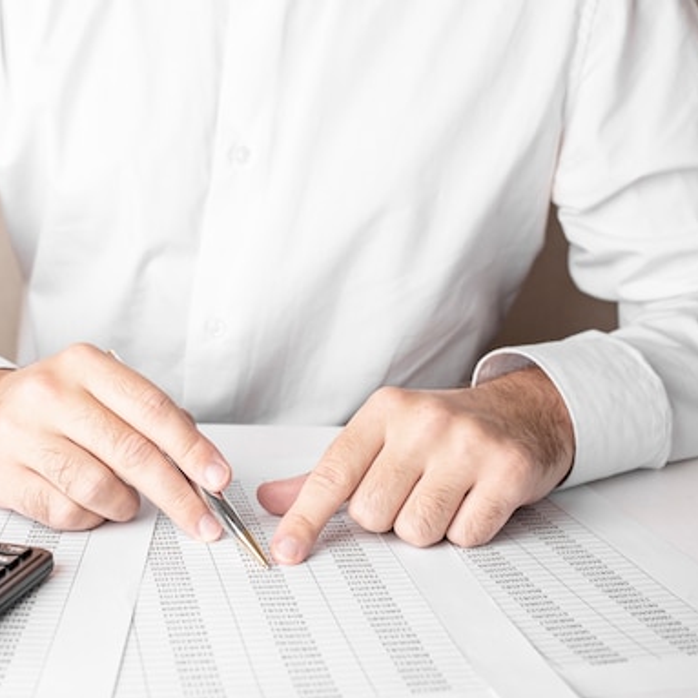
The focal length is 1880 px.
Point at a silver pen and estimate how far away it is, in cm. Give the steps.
Position in the image: (221, 507)
Edges: (108, 350), (266, 567)
Size in pixels = sqrt((266 - 108)**2 + (567 - 350)**2) = 268 px
Actual size ~ 13.3 cm
Depth = focal length * actual size / size in pixels = 1880 * 13.3 / 268 = 93.3 cm
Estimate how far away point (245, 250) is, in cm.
123.4
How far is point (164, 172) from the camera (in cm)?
125.0
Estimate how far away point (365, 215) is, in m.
1.248
